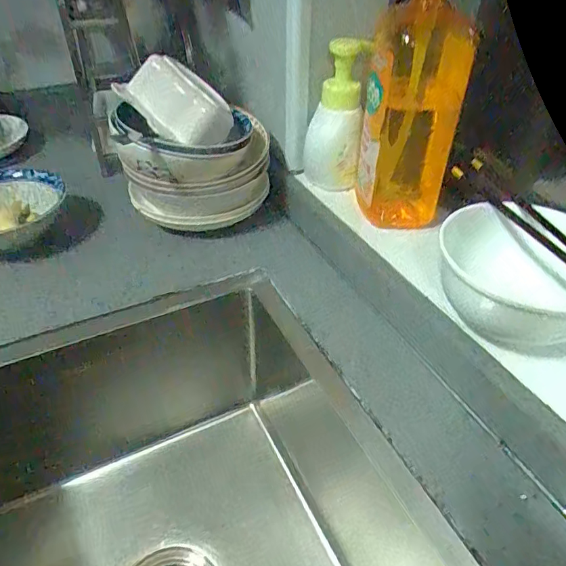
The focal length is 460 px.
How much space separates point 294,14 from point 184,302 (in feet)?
1.054

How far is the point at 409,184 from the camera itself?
517 millimetres

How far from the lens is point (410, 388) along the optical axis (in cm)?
41.1

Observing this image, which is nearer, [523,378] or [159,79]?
[523,378]

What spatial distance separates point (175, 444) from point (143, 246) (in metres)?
0.259

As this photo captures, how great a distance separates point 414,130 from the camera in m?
0.491

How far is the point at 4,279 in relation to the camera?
79.1cm

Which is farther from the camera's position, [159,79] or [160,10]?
[159,79]

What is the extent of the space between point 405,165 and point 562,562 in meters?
0.372

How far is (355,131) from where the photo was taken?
0.525m

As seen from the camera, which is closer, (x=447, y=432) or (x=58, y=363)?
(x=447, y=432)

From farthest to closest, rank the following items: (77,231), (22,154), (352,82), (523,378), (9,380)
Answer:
(22,154), (77,231), (352,82), (9,380), (523,378)

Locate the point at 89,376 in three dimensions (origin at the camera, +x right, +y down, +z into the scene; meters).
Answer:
(-0.211, 0.103, 0.507)

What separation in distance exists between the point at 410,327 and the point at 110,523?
407 millimetres

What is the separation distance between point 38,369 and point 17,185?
27.8 cm

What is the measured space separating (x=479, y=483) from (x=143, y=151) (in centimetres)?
42.5

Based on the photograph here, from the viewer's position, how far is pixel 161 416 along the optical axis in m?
0.585

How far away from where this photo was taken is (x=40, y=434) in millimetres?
517

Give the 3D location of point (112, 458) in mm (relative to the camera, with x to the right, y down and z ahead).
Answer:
(-212, 218, 574)

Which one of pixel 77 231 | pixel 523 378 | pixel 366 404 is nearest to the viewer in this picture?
pixel 523 378

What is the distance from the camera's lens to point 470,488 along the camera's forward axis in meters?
0.346

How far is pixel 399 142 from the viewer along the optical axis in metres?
0.472

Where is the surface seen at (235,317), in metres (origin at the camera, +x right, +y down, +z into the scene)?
(-0.055, 0.040, 0.540)
